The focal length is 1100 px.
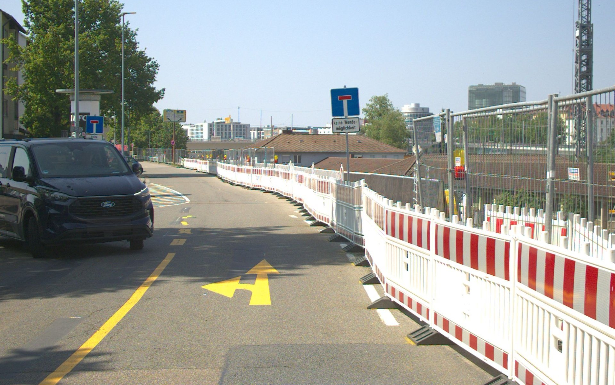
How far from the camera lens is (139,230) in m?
18.1

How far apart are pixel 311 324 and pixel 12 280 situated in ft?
19.6

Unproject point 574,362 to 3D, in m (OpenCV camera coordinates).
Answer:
(1.41, 0.90, 5.75)

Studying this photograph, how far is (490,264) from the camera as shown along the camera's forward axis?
7.74 m

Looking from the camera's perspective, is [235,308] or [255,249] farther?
[255,249]

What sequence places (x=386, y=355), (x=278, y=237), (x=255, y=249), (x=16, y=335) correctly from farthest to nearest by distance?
(x=278, y=237) → (x=255, y=249) → (x=16, y=335) → (x=386, y=355)

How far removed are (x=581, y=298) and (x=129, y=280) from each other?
365 inches

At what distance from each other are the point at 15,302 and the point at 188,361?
455cm

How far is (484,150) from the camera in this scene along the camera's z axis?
10458 millimetres

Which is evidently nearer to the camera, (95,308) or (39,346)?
(39,346)

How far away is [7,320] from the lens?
11.1 m

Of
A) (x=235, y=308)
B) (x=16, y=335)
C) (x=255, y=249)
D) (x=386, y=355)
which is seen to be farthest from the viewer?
(x=255, y=249)

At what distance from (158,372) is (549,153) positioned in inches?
133

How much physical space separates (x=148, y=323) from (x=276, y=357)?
90.3 inches

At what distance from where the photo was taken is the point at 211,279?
1424 centimetres

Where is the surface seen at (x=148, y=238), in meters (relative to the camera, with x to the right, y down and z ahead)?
(-2.66, 0.84, 18.52)

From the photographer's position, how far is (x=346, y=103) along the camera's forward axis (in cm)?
2328

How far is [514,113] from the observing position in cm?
955

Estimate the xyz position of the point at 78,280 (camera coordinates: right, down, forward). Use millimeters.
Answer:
(-3018, 1213, 14616)

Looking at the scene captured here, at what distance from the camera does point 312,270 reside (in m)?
15.2

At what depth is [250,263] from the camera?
16287 mm

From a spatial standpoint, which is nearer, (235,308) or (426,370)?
(426,370)

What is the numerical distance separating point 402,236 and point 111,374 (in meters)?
3.63
